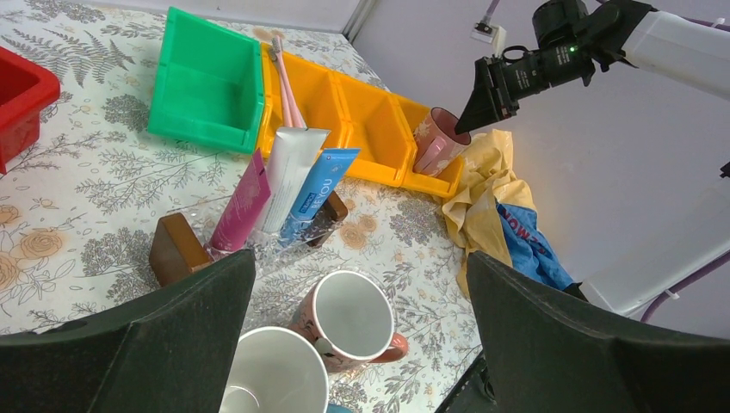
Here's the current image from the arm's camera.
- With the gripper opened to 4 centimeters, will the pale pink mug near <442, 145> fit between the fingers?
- No
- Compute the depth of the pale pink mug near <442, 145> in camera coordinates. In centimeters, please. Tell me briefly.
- The depth of the pale pink mug near <442, 145> is 58.3 centimeters.
